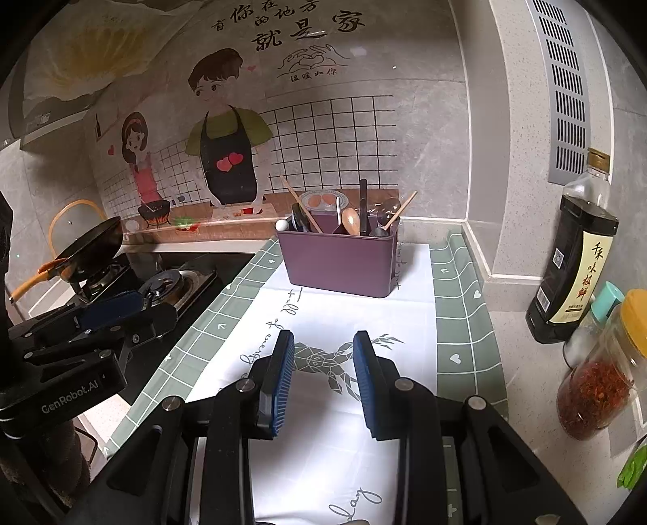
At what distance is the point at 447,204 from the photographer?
451 millimetres

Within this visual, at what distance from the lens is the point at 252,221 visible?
608mm

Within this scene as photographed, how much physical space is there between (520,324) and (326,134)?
19.20 inches

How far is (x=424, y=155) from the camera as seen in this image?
16.19 inches

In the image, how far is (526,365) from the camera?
22.7cm

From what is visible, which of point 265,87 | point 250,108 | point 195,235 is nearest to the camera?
point 265,87

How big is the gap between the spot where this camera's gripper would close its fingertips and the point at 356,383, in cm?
17.2

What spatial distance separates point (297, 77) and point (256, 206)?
0.329 meters

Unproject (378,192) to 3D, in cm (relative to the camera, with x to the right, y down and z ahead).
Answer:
(11.5, -16.9, 48.4)

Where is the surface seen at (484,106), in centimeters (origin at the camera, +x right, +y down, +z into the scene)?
(24.6, -25.6, 25.2)

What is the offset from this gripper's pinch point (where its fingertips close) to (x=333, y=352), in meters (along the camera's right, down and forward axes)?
(0.012, 0.065, 0.183)

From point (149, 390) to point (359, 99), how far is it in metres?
0.604

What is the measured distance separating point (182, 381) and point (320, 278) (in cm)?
27.2

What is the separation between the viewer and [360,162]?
459 millimetres

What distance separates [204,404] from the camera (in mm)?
71

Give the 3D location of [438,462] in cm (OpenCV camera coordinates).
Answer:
(2.9, 4.7, 4.4)

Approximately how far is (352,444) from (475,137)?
0.495 m

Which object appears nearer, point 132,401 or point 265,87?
point 132,401

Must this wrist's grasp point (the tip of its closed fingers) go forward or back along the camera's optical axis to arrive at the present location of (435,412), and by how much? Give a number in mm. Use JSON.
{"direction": "back", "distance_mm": 68}

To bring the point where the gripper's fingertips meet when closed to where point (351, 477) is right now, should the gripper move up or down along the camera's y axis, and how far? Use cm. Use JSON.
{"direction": "down", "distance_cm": 15.5}

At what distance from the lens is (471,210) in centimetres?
41.7

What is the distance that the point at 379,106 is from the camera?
1.244ft

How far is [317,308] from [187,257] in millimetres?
446

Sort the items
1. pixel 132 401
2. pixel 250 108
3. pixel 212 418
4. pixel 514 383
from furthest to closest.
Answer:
pixel 250 108 > pixel 132 401 > pixel 514 383 > pixel 212 418

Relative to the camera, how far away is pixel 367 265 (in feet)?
1.174

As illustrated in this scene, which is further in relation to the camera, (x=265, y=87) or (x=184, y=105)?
(x=184, y=105)

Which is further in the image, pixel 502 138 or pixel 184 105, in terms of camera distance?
pixel 184 105
